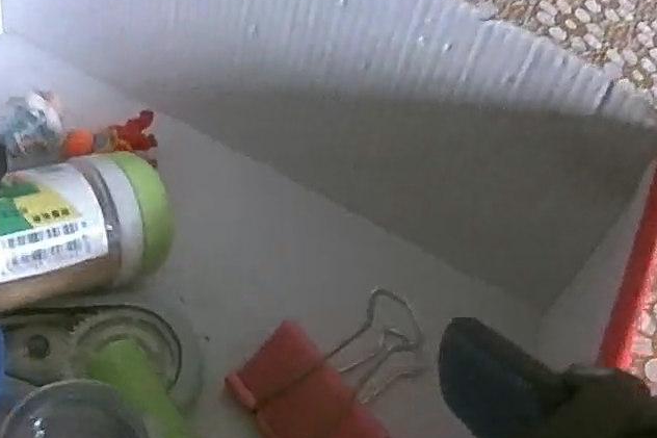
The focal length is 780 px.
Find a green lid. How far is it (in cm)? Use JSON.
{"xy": [146, 183], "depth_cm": 25.0}
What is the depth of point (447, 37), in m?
0.23
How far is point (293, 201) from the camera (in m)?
0.30
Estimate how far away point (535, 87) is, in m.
0.23
